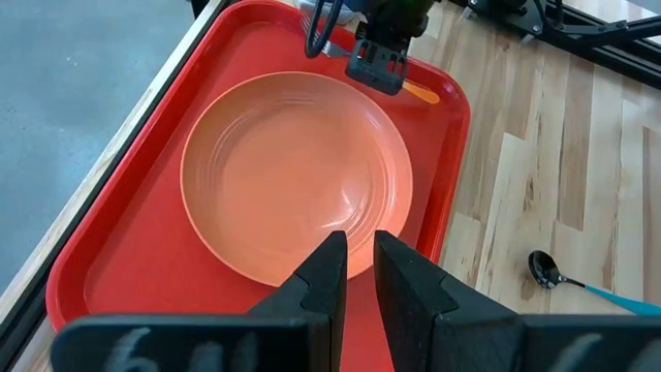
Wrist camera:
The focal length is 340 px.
### How much should the hand move in the plane normal to the approach direction to point right at the red tray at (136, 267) (millimeters)? No need to be exact.
left by 209; down by 133

### How far past the fingertips, in the pointing direction, is the red tray (millimeters)? No need to be exact. Digits only.
192

